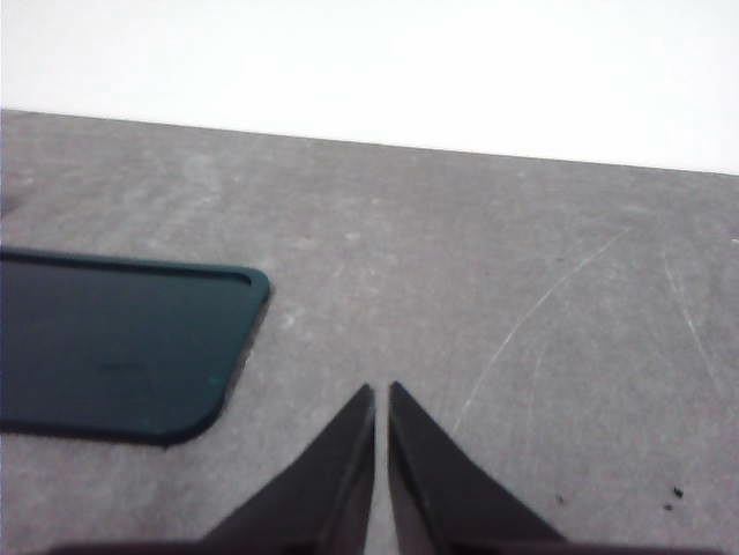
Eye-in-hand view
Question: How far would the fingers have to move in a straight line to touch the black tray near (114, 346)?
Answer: approx. 25.2 cm

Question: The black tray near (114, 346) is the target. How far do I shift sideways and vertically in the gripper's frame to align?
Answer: 16.0 cm to the left and 8.2 cm down

